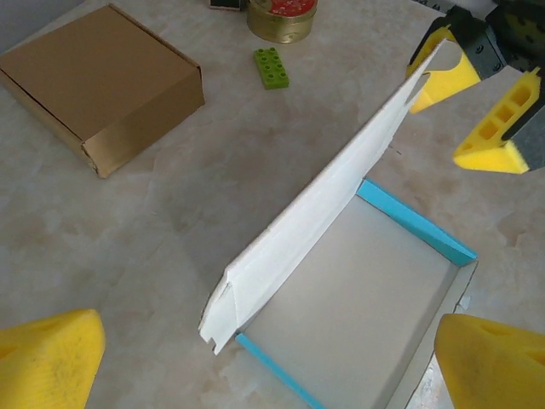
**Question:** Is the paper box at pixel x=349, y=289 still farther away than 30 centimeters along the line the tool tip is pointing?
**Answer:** No

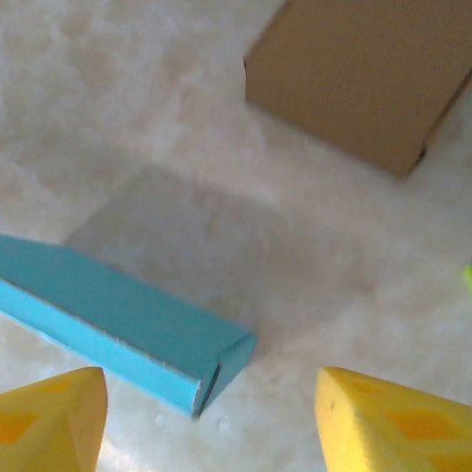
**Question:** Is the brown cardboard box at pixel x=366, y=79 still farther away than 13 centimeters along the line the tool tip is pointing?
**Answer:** Yes

